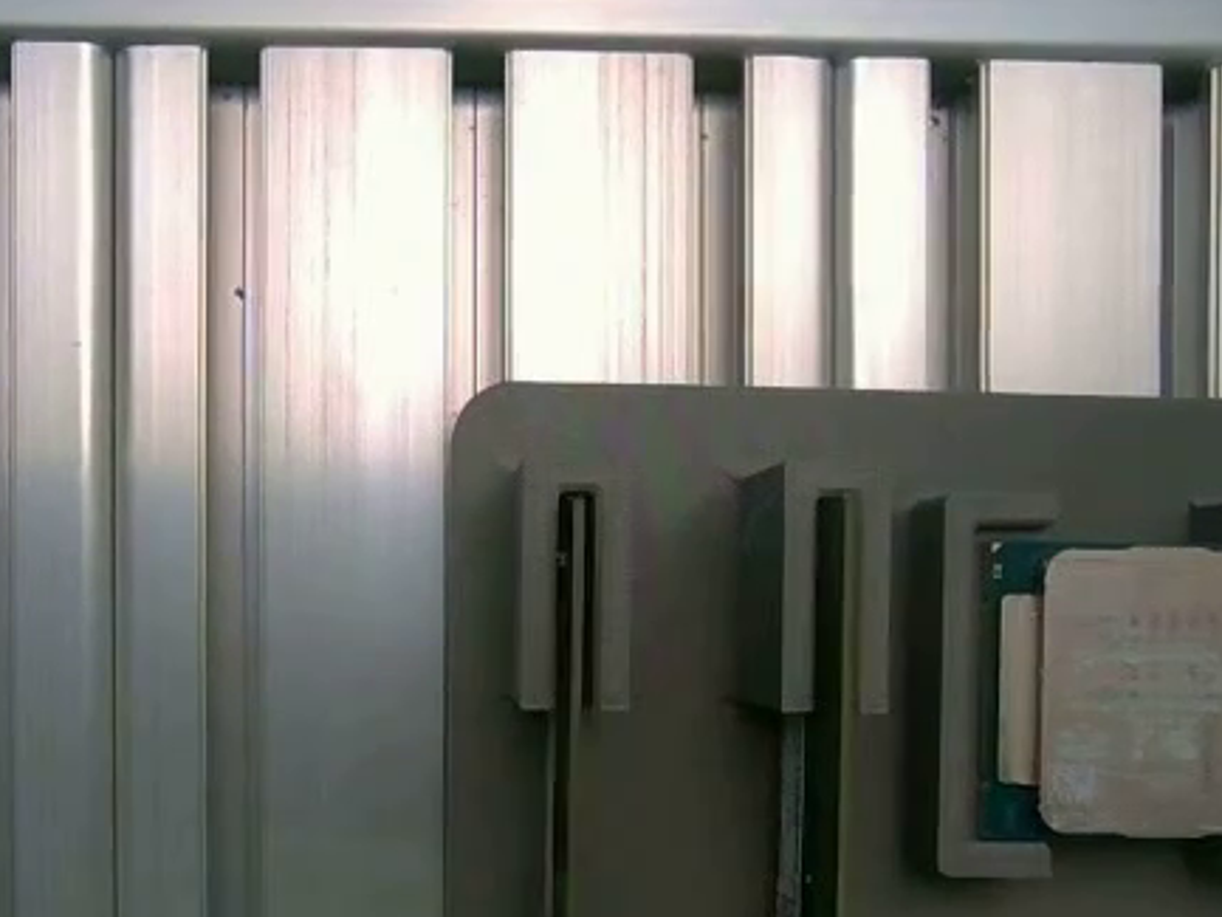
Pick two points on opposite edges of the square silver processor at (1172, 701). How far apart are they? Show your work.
True size ≈ 4.3 cm
Edges: (1169, 837), (1176, 549)
Size in pixels = √((1176 - 1169)² + (837 - 549)²) = 288 px
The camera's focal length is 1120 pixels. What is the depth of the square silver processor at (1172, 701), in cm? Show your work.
Distance = focal length · true size / size in pixels = 1120 · 4.3 / 288 = 16.7 cm
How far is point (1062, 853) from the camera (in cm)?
17.7
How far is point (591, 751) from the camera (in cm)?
17.5
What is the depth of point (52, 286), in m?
0.180
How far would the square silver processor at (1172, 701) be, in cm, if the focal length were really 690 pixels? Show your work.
Distance = focal length · true size / size in pixels = 690 · 4.3 / 288 = 10.3 cm
